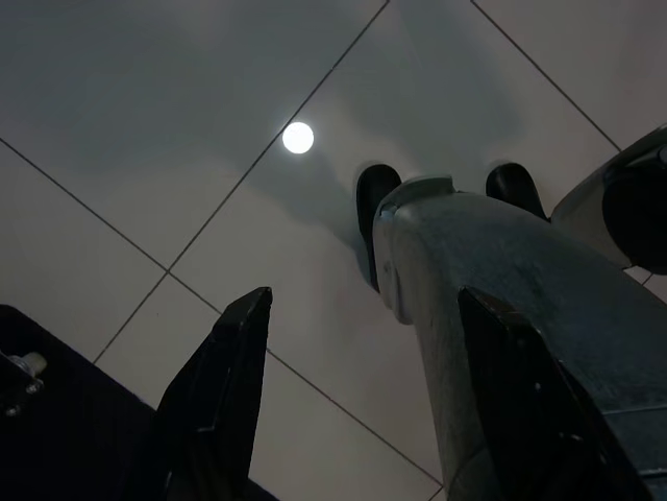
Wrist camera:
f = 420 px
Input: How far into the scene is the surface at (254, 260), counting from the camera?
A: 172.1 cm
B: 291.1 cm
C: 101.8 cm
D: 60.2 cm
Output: D
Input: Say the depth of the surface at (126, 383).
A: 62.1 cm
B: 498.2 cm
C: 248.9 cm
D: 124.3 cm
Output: A
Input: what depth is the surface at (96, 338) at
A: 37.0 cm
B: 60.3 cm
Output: B
